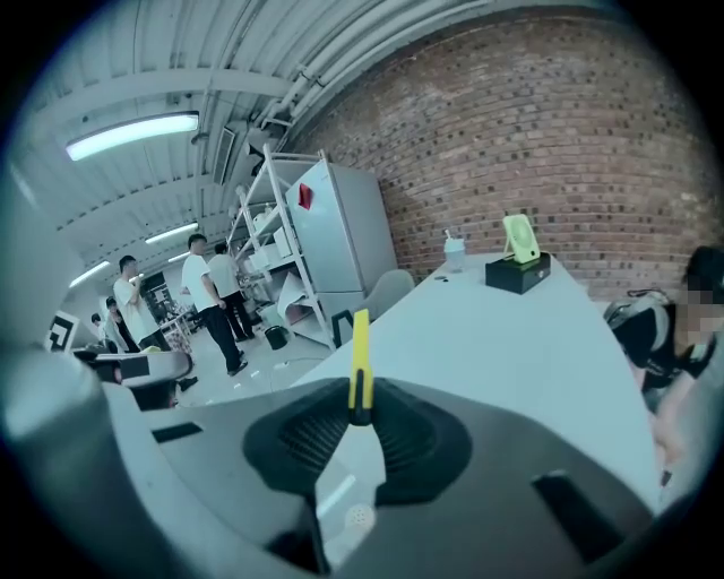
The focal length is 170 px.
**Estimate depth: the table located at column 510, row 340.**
Estimated at 28 centimetres.

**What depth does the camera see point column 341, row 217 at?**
Estimated at 96 centimetres.

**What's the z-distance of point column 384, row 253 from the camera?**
The camera is 130 centimetres from point column 384, row 253.

